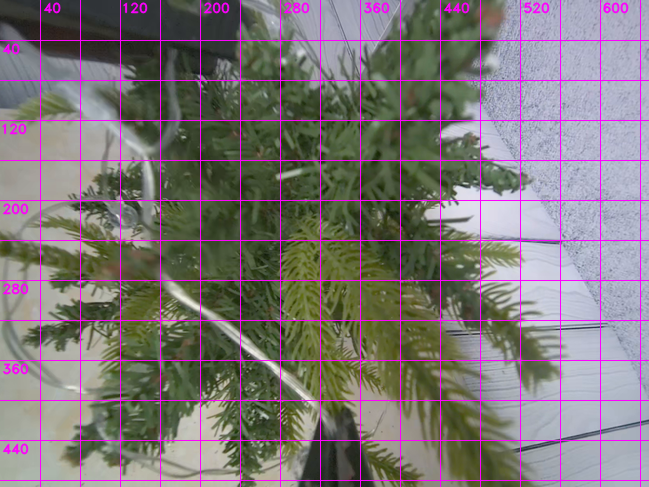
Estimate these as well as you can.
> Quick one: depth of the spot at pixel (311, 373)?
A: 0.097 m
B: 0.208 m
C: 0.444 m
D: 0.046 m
A
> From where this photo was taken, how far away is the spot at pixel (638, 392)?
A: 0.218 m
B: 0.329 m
B
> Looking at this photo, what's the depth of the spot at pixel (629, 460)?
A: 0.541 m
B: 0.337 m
B
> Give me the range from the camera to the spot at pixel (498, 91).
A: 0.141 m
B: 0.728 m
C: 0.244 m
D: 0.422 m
D
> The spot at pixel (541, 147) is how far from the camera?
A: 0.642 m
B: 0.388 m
B
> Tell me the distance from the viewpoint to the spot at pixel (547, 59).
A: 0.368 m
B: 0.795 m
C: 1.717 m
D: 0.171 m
A
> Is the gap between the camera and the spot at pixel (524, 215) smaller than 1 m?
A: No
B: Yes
B
